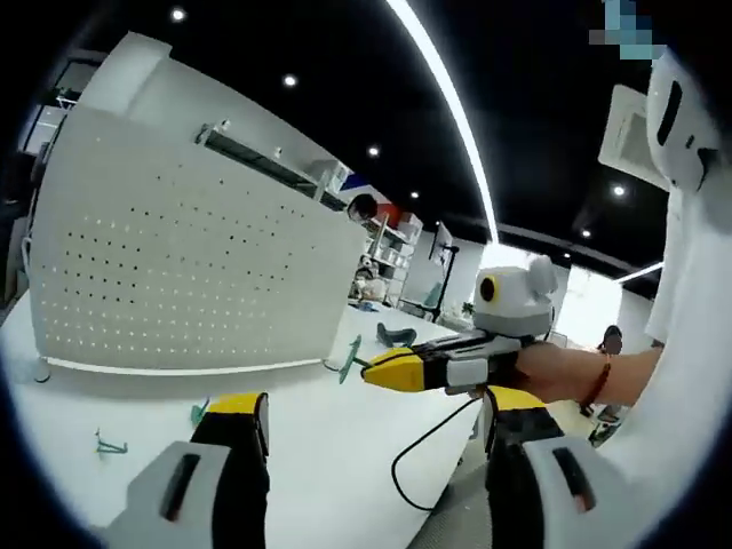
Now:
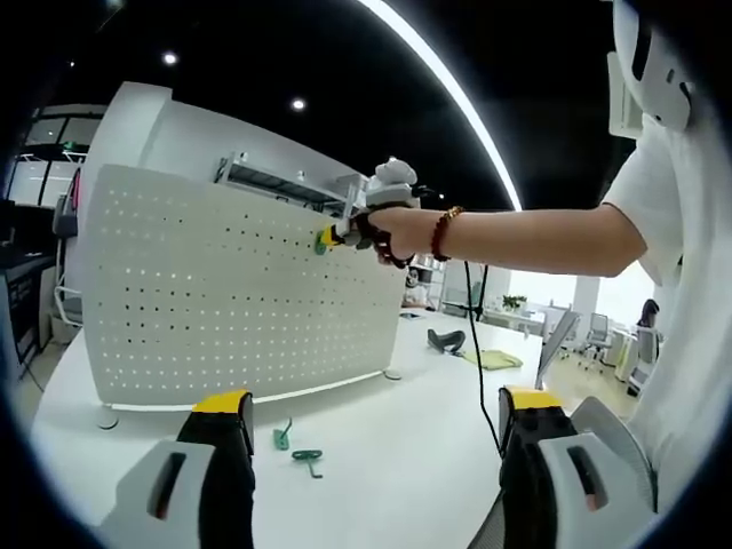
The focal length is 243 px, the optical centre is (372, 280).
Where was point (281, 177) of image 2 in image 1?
[259, 152]
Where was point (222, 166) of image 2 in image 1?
[202, 131]
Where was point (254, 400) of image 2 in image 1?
[192, 371]
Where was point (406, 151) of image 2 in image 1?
[389, 146]
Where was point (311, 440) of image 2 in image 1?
hidden
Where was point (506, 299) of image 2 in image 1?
[466, 305]
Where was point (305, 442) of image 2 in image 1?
hidden
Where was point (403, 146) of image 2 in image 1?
[387, 141]
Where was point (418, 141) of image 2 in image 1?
[402, 137]
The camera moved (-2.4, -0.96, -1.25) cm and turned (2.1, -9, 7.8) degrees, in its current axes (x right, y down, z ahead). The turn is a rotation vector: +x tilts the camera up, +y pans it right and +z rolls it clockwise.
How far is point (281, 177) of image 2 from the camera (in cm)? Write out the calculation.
Same point in image 1: (259, 152)
Lens distortion: too large to triangulate
Depth by eye ≈ 217.0 cm
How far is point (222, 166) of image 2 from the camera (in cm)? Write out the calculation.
Same point in image 1: (202, 131)
Lens distortion: too large to triangulate
Depth by eye ≈ 204.5 cm
